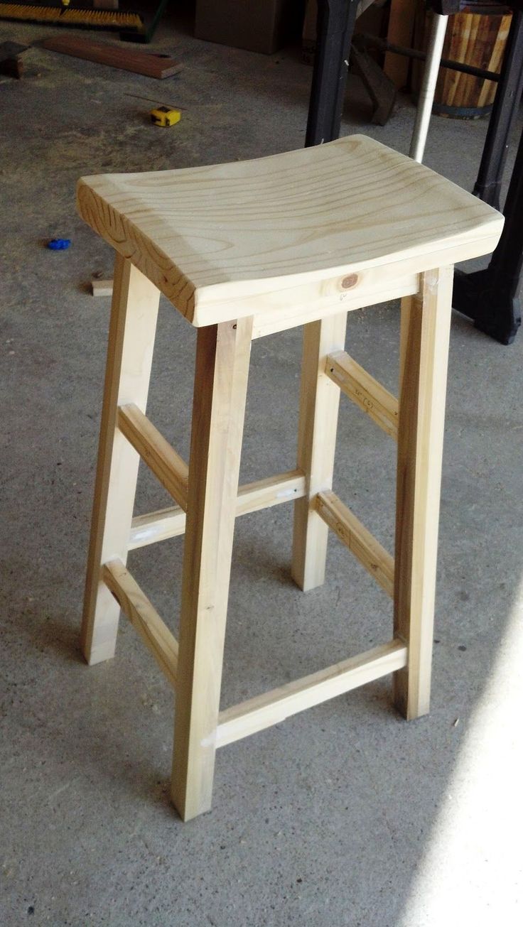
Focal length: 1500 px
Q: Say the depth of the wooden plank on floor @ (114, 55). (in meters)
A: Around 4.120 meters.
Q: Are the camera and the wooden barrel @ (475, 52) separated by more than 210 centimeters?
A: Yes.
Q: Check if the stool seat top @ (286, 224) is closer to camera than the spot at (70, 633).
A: Yes.
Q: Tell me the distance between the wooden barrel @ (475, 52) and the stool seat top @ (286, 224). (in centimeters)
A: Around 224.0 centimeters.
